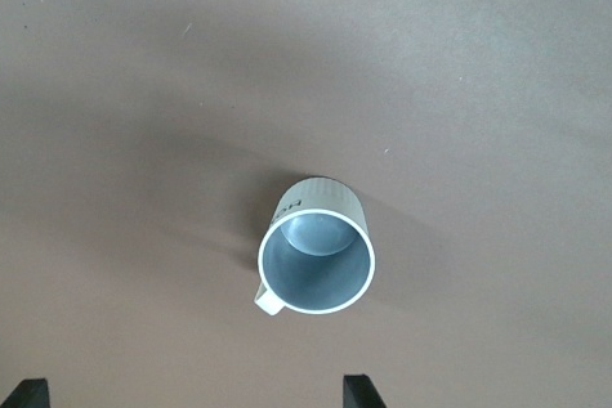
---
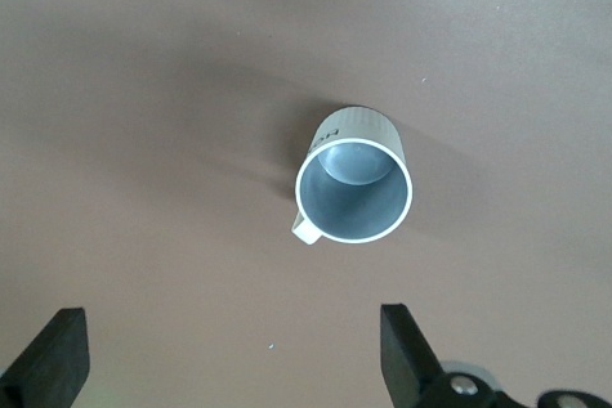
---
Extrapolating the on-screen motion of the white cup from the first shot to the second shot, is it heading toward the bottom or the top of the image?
The top
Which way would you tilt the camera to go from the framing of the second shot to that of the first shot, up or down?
Up
